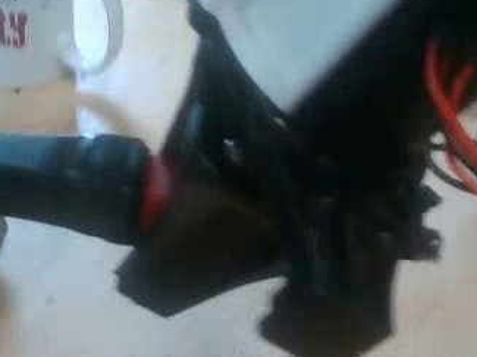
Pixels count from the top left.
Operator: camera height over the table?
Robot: 340 mm
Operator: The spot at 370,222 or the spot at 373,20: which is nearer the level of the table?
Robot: the spot at 370,222
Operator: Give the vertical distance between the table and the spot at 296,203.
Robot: 205 mm
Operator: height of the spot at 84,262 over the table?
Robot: 0 mm
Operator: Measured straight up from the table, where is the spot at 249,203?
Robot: 192 mm
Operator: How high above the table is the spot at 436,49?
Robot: 237 mm
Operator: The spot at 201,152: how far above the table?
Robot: 202 mm
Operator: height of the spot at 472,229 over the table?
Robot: 0 mm
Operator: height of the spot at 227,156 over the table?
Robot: 201 mm
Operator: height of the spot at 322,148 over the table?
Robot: 214 mm
